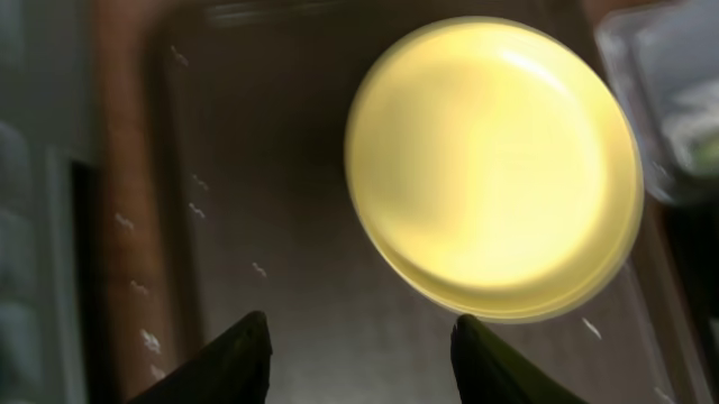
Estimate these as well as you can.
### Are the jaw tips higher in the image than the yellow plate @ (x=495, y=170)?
No.

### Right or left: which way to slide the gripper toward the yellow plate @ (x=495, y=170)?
Right for the yellow plate @ (x=495, y=170).

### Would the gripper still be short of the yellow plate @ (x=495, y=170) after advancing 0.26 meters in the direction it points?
No.

